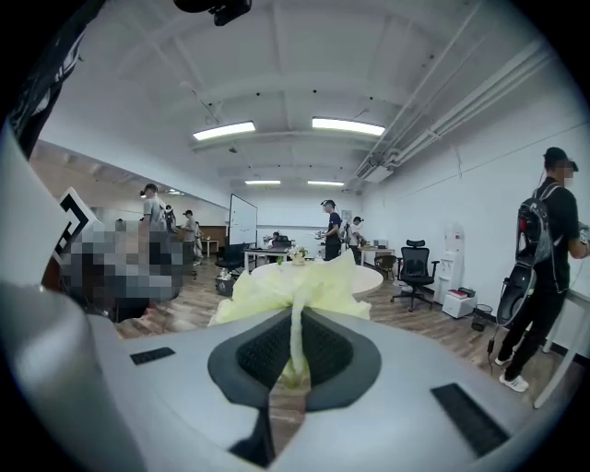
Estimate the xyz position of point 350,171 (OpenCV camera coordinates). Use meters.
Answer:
(1.944, -2.541, 4.673)

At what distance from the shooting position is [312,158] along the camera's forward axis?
4.133m

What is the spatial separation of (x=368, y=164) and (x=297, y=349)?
4488 millimetres

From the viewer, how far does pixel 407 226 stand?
3028 millimetres

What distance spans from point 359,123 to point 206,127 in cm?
342.8

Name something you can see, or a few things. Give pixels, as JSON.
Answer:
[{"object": "backpack", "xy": [528, 235]}, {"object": "cloth", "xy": [293, 281]}]

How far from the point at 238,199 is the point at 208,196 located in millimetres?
2916

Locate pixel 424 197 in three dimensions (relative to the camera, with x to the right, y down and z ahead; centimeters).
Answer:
(282.3, -94.2, 242.2)

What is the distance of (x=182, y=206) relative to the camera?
4125 mm

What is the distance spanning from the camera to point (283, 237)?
3.991 m

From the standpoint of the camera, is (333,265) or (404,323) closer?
(333,265)

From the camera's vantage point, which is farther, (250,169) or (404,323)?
(250,169)

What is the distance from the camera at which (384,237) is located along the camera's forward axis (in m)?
4.031

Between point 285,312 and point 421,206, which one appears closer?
point 285,312

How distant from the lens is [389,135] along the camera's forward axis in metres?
2.506

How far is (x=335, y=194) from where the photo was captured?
589.6cm

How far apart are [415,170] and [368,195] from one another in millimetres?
2616

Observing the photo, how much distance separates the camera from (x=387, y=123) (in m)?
2.150
